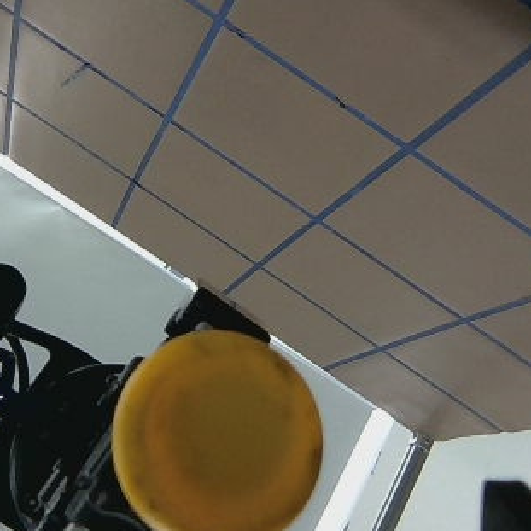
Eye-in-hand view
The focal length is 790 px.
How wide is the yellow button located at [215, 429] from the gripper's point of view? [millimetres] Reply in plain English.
Side to side, the width of the yellow button located at [215, 429] is about 51 mm.
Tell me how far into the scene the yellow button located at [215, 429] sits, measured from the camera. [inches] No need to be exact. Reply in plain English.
The camera is separated from the yellow button located at [215, 429] by 8 in.
